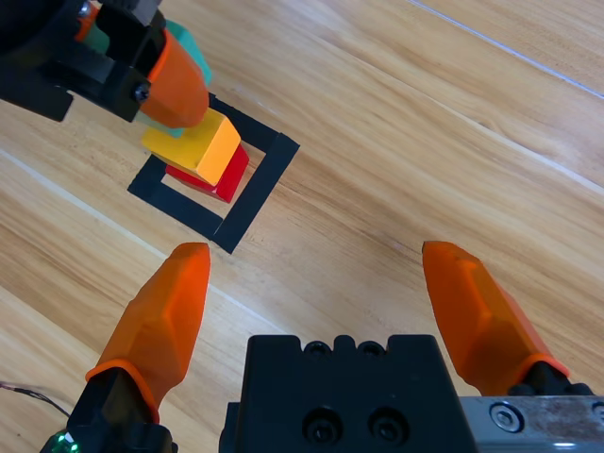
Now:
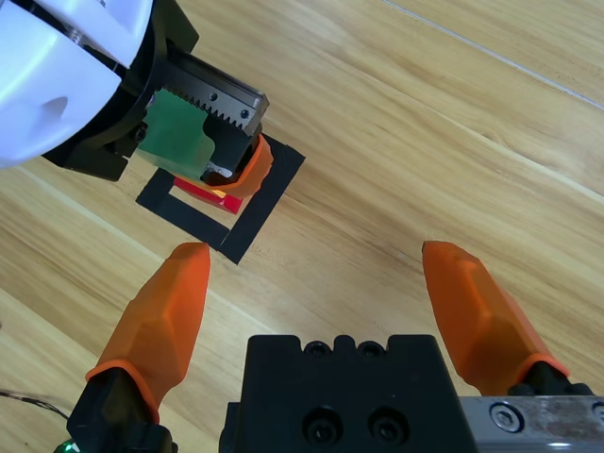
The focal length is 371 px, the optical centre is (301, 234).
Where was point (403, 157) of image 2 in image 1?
[399, 145]
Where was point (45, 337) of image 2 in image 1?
[37, 328]
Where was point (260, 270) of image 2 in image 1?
[254, 260]
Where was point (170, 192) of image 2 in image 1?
[162, 181]
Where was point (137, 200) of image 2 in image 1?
[128, 189]
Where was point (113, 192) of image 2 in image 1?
[105, 180]
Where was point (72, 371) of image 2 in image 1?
[64, 362]
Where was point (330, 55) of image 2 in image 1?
[325, 40]
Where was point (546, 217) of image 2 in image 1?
[542, 206]
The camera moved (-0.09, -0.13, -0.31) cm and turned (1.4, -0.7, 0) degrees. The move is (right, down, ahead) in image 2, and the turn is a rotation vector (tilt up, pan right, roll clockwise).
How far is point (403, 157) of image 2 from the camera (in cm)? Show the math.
Same point in image 1: (399, 145)
Lens distortion: small
With the camera's turn undone = (399, 145) rotated by (-1.4, 0.7, 0) degrees = (403, 154)
Disparity in y = 154 - 157 = -3 px, too small to triangulate
Estimated depth ≈ 29.5 cm
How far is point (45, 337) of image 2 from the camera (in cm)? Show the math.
Same point in image 1: (37, 328)
Lens distortion: small
With the camera's turn undone = (37, 328) rotated by (-1.4, 0.7, 0) degrees = (42, 337)
Disparity in x = 42 - 45 = -3 px, too small to triangulate
Estimated depth ≈ 29.3 cm
